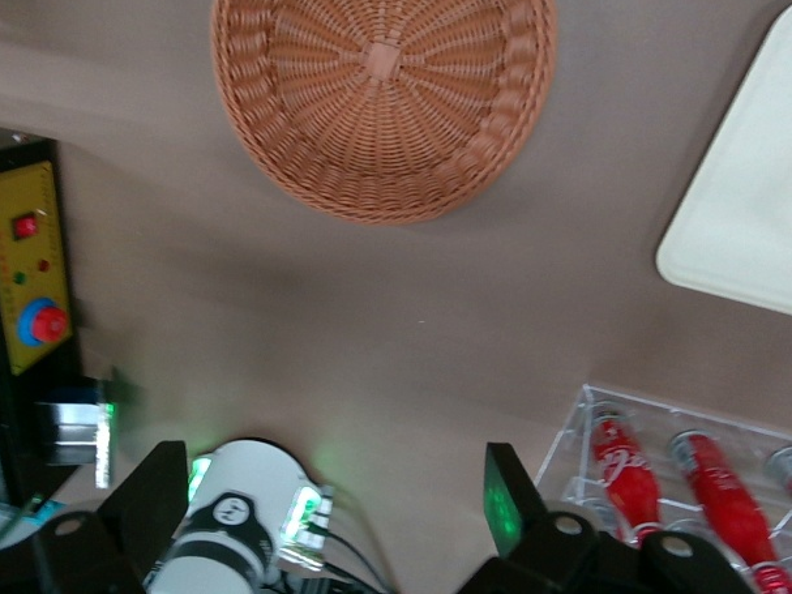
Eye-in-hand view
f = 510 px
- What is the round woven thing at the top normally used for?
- A woven basket like that is normally used for holding or serving things such as bread or fruit.
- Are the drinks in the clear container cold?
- I can't tell how cold they are from a photo.
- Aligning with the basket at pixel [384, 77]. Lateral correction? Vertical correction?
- right by 2.0 centimetres, up by 19.4 centimetres
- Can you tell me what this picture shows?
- A gripper's black fingers reach over a plain surface with a round wicker basket, a white board or tray, a clear container of red bottles, a white robotic device with green lights, and a yellow panel with a red button.
